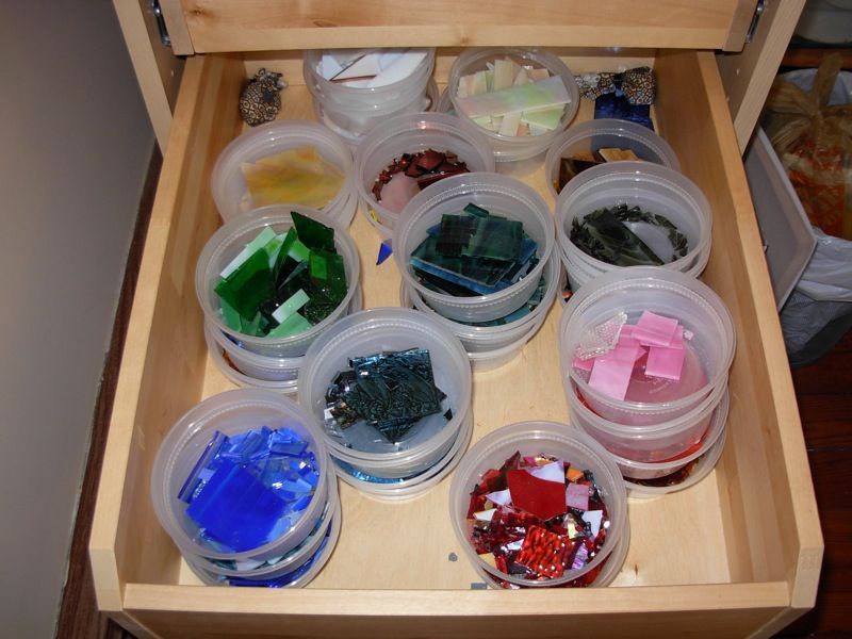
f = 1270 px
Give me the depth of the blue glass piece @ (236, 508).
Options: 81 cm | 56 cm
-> 81 cm
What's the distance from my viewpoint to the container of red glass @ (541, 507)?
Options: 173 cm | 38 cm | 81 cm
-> 81 cm
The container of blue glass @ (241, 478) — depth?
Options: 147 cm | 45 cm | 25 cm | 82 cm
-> 82 cm
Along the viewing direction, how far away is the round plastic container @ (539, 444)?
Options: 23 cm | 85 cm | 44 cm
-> 85 cm
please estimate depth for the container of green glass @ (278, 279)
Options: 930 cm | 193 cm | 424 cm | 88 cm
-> 88 cm
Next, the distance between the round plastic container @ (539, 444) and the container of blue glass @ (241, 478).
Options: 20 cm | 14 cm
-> 20 cm
